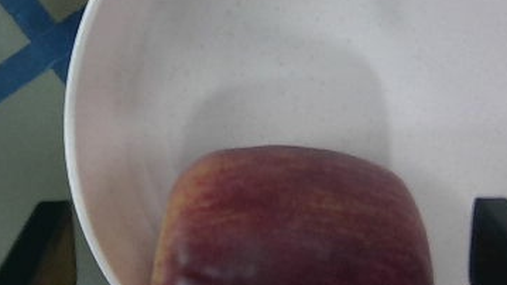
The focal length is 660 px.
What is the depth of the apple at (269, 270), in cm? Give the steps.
True size ≈ 6.6 cm
Endpoints: (153, 270), (431, 270)
Size in the image = 431 - 153 = 278 px
Distance = focal length * true size / size in the image = 660 * 6.6 / 278 = 15.7 cm
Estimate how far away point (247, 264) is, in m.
0.148
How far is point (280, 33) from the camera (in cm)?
20.0
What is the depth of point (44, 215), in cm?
13.5
